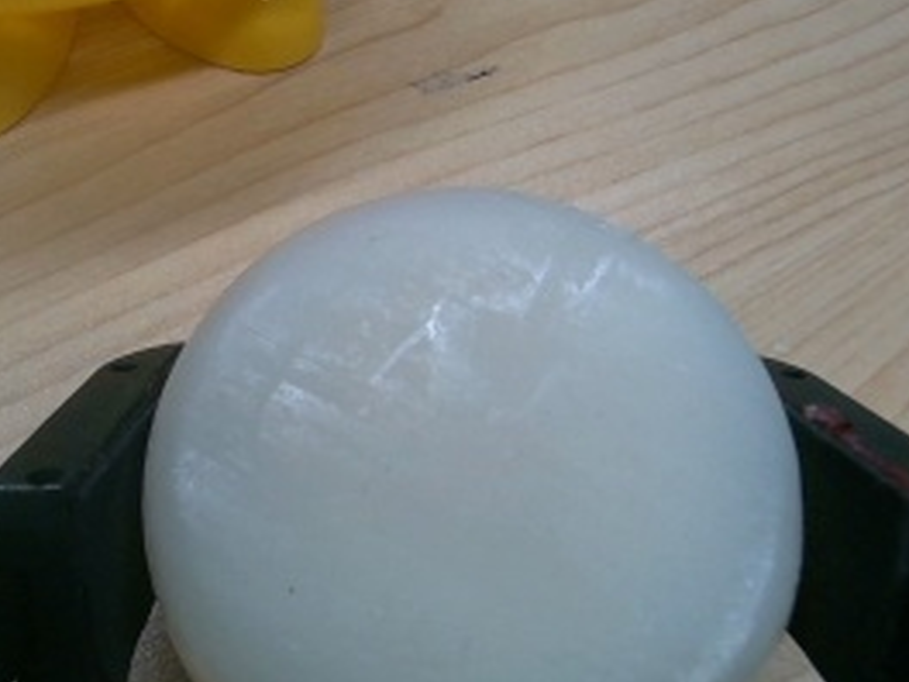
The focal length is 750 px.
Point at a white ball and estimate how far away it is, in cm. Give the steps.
Pixel: (469, 497)
Endpoints: (149, 477), (797, 477)
Size in the image = 797 - 149 = 648 px
Real size ~ 6.3 cm
Depth = focal length * real size / size in the image = 750 * 6.3 / 648 = 7.3 cm
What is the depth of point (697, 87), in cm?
15.8
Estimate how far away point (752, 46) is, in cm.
16.4
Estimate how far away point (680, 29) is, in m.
0.166
